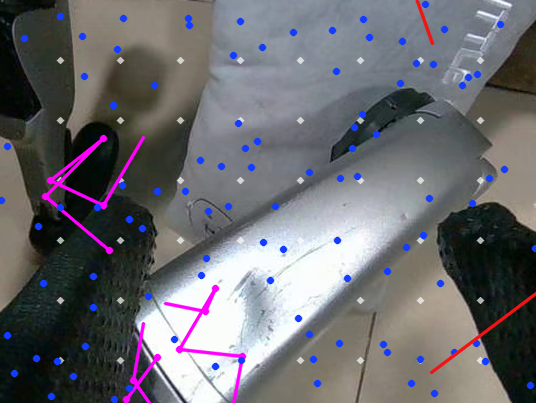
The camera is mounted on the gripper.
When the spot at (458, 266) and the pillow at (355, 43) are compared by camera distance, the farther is the pillow at (355, 43).
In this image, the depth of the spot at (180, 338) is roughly 6.1 inches.
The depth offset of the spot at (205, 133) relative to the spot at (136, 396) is 9.9 inches.
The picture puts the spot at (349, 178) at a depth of 7.7 inches.
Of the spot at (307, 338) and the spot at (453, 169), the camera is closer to the spot at (307, 338).
